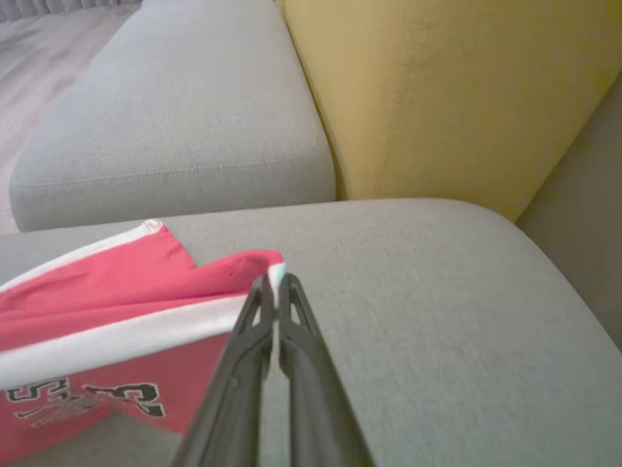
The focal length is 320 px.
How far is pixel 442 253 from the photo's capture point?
0.339 metres

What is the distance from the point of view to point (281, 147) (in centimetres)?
52.5

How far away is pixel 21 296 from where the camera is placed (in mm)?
249

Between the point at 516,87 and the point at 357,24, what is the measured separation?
0.727ft

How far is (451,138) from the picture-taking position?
0.446 m

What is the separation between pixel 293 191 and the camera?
20.98 inches

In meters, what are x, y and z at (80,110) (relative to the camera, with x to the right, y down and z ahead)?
(-0.433, -0.233, 0.565)

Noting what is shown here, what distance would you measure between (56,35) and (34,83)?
934 mm

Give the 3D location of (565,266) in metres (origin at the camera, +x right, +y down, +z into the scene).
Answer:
(0.398, 0.054, 0.537)

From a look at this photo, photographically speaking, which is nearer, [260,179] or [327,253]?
[327,253]

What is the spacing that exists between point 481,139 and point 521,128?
2.01 inches

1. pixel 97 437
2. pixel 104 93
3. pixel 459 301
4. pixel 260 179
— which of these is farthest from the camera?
pixel 104 93

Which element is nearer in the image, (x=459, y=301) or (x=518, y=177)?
(x=459, y=301)

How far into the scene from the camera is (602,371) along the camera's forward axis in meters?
0.266

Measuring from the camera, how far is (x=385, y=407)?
222 millimetres

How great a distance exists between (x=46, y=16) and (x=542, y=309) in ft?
12.711

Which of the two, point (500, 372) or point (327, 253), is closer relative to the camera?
point (500, 372)

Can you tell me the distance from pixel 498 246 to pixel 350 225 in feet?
0.514

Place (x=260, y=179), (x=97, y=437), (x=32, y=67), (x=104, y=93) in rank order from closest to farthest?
(x=97, y=437) → (x=260, y=179) → (x=104, y=93) → (x=32, y=67)

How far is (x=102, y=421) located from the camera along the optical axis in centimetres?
19.4

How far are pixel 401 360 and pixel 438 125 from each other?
31.1 centimetres

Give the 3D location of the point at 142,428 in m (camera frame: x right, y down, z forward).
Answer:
(-0.112, 0.131, 0.192)

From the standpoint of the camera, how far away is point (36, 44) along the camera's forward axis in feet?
6.688
